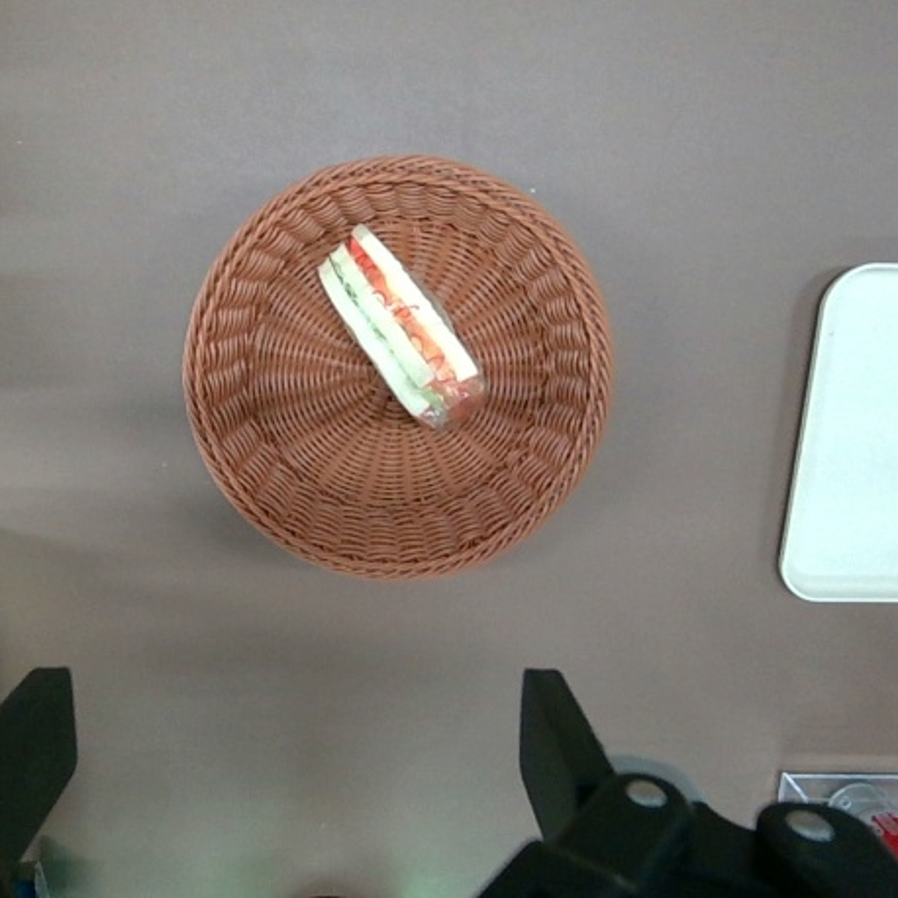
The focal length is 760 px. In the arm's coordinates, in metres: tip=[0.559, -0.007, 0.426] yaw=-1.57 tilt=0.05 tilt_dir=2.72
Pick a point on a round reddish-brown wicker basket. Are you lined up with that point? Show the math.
Round reddish-brown wicker basket: pixel (257, 449)
Where the gripper would land: (352, 390)
Offset right in the image ~ -0.070 m
Offset up in the image ~ -0.044 m
Image right, in the arm's axes = (cos(yaw), sin(yaw)) = (cos(-1.57), sin(-1.57)) = (0.001, -1.000)
Image up, in the arm's axes = (-sin(yaw), cos(yaw)) = (1.000, 0.001)
Move = offset right * image right + offset up * image up = -0.070 * (0.001, -1.000) + (-0.044) * (1.000, 0.001) = (-0.044, 0.070) m
New position = tip + move = (0.559, -0.007) + (-0.044, 0.070) = (0.515, 0.063) m
Distance to move = sqrt((-0.044)**2 + 0.070**2) = 0.083 m
Lined up (within 0.02 m)? 0.083 >= 0.02, so no
